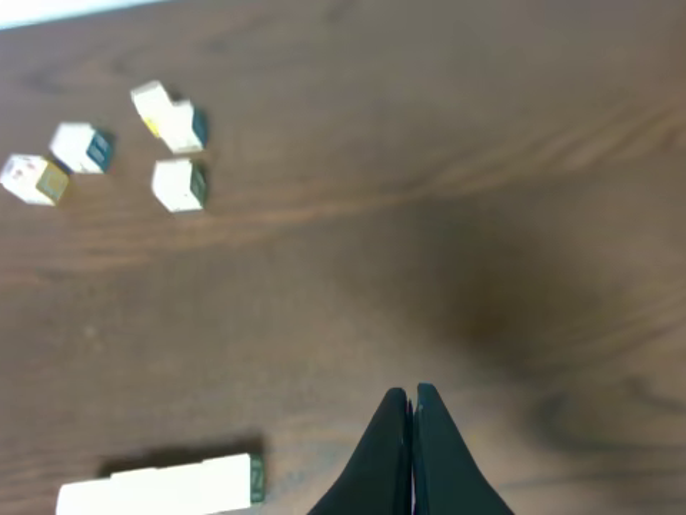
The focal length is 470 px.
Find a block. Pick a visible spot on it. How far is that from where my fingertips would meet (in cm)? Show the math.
Where the fingertips would meet: at (402, 425), depth ~ 9.5 cm
Block: at (33, 179), depth ~ 39.6 cm
Forward = object depth - fingertip depth = 39.6 - 9.5 = 30.1 cm
Right of the fingertips ~ -31.8 cm
Down from the fingertips ~ -10.0 cm
Total distance = sqrt(forward**2 + right**2 + down**2) = sqrt(30.1**2 + (-31.8)**2 + (-10.0)**2) = 44.9 cm
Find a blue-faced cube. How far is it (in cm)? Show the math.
Location: (82, 148)
Edges: (71, 171), (93, 127)
Span in the image = sqrt((93 - 71)**2 + (171 - 127)**2) = 49 px
True span ~ 4.5 cm
Depth = focal length * true span / span in the image = 470 * 4.5 / 49 = 43.2 cm
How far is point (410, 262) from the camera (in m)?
0.379
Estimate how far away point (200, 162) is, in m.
0.432
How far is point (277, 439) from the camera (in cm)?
32.6
